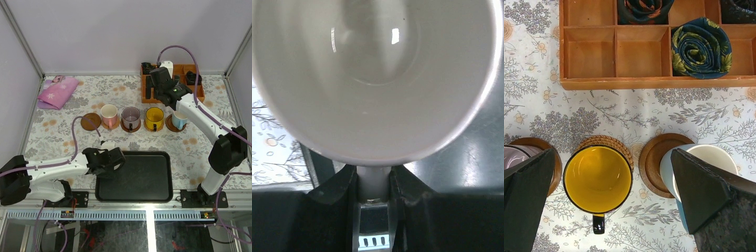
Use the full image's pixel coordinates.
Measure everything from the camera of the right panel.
Gripper needs to go left or right to reach the orange compartment box @ (664, 53)?
Right
What's the distance from the claw tips to the yellow cup @ (597, 178)? (in mm) A rough figure will do.
204 millimeters
Along the tool's pointing axis, how far past the tip is the orange compartment box @ (664, 53)? (in mm) A rough figure will do.
234 millimeters
